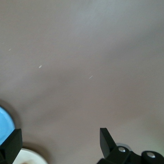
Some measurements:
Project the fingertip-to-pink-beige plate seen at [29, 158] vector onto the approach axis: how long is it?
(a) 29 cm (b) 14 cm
a
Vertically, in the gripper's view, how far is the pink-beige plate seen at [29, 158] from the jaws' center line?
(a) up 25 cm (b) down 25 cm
b
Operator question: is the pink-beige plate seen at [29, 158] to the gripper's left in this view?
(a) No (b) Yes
b
